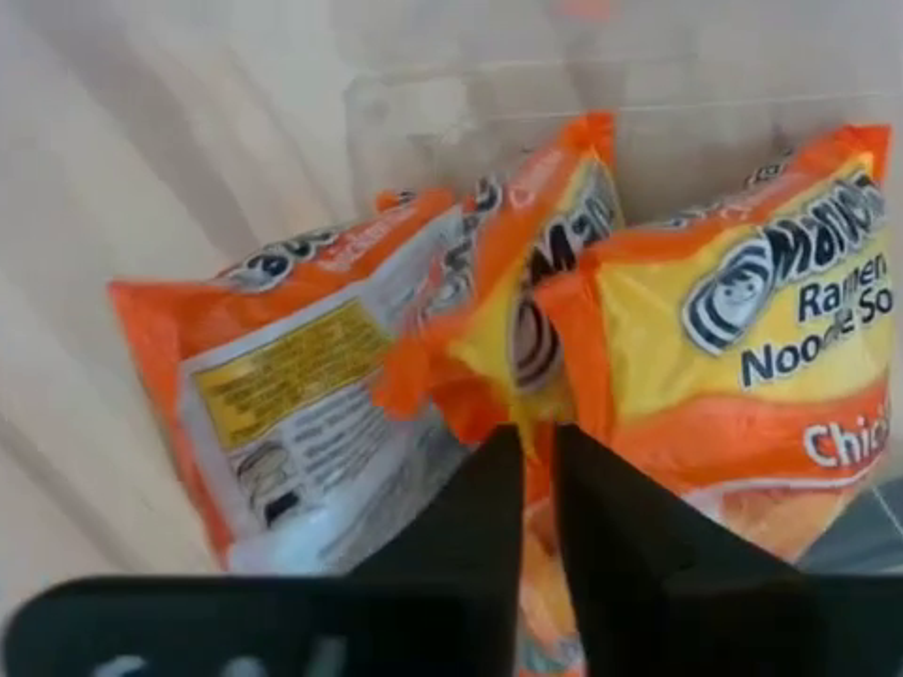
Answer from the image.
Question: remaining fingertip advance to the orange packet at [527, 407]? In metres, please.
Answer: 0.005 m

